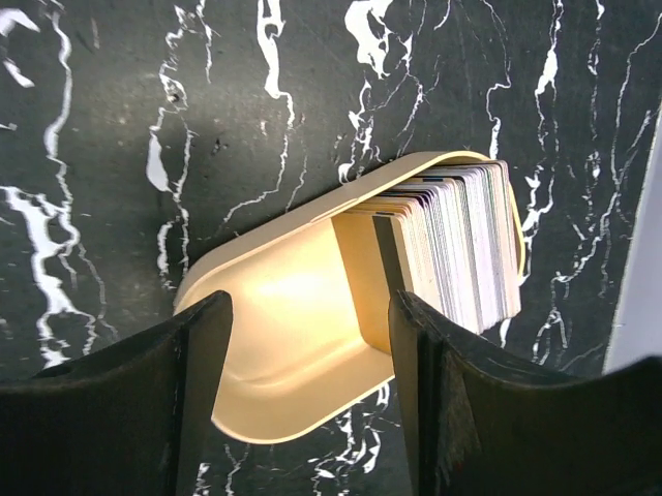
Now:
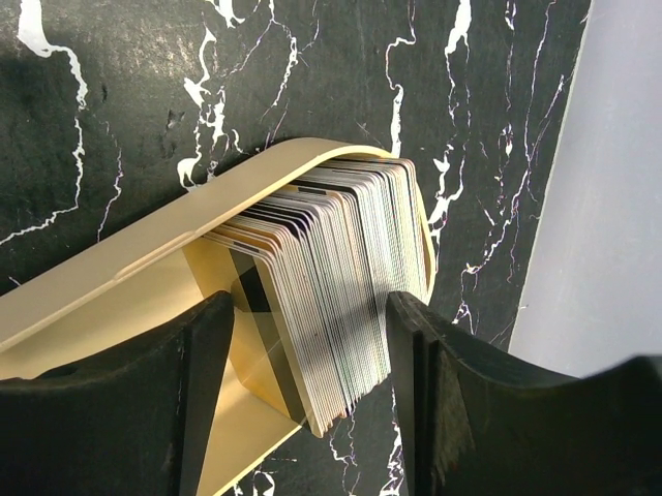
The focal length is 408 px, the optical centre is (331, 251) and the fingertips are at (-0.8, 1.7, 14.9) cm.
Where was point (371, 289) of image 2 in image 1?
[473, 255]
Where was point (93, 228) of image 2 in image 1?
[284, 205]
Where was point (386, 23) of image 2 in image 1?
[487, 73]
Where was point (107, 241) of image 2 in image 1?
[291, 212]
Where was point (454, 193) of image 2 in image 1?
[544, 207]
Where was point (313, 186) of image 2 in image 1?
[433, 177]
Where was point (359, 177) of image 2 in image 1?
[466, 171]
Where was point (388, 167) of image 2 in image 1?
[488, 165]
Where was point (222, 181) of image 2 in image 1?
[366, 178]
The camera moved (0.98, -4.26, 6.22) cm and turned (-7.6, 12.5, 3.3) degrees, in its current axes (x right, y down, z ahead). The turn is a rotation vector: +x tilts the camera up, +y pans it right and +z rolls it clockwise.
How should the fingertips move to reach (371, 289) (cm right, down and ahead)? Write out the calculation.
Same point in image 1: (473, 255)
Lens distortion: small
Without the rotation = (473, 255) rotated by (7.6, -12.5, -3.3) degrees = (378, 196)
Shift in y = 196 - 289 = -93 px
Pixels from centre = 196 - 251 = -55 px
Depth = (focal length × move down - pixels from centre × move ahead) / shift = (408 × (-4.26) - (-55) × 6.22) / (-93) = (-1738.08 - (-342.1)) / (-93) = -1395.98 / (-93) = 15.0 cm
Right of the camera = (x - centre x) × depth / focal length = (371 - 331) × 15.0 / 408 = 1.5 cm
Down from the camera = (y - centre y) × depth / focal length = (289 - 251) × 15.0 / 408 = 1.4 cm
From the fingertips = (right, down, depth) - fingertips = (1.5, 1.4, 15.0) - (-0.8, 1.7, 14.9) = (2.3, -0.3, 0.1) cm
Between the fingers? maybe
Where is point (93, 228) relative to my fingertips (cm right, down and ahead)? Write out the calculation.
Same point in image 1: (284, 205)
Lens distortion: small
Without the rotation = (284, 205) rotated by (7.6, -12.5, -3.3) degrees = (183, 151)
Shift in x = 183 - 93 = 90 px
Pixels from centre = 183 - 331 = -148 px
Depth = (focal length × move right - pixels from centre × move ahead) / shift = (408 × 0.98 - (-148) × 6.22) / 90 = (399.84 - (-920.56)) / 90 = 1320.4 / 90 = 14.7 cm
Right of the camera = (x - centre x) × depth / focal length = (93 - 331) × 14.7 / 408 = -8.6 cm
Down from the camera = (y - centre y) × depth / focal length = (228 - 251) × 14.7 / 408 = -0.8 cm
From the fingertips = (right, down, depth) - fingertips = (-8.6, -0.8, 14.7) - (-0.8, 1.7, 14.9) = (-7.8, -2.5, -0.2) cm
Between the fingers? no
